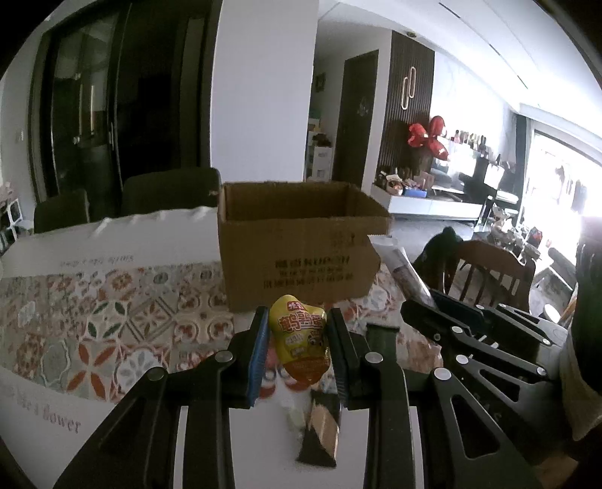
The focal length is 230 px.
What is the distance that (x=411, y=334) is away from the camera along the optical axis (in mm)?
310

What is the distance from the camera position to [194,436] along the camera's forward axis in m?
0.04

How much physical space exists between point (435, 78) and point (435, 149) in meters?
1.02

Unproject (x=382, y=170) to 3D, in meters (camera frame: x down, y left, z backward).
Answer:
(-0.975, -0.956, -2.391)

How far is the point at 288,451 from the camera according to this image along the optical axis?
0.17 metres

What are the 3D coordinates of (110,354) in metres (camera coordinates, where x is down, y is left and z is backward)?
(0.138, 0.263, -0.222)

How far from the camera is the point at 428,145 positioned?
81.88 inches

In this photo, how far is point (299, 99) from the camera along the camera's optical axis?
1164mm

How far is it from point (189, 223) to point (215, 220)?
2.86 inches

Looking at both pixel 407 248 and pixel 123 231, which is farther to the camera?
pixel 407 248

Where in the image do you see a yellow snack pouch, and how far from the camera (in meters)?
(301, 339), 0.106 meters

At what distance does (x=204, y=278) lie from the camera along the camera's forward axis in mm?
386

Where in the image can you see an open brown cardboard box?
(301,248)

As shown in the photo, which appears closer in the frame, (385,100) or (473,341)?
(473,341)

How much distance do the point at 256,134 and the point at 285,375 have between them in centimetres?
132.0

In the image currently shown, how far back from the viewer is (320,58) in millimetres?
2898

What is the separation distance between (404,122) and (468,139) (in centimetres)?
122.6

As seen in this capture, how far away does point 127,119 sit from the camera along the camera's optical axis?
1010 millimetres

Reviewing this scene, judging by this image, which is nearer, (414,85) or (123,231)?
(123,231)
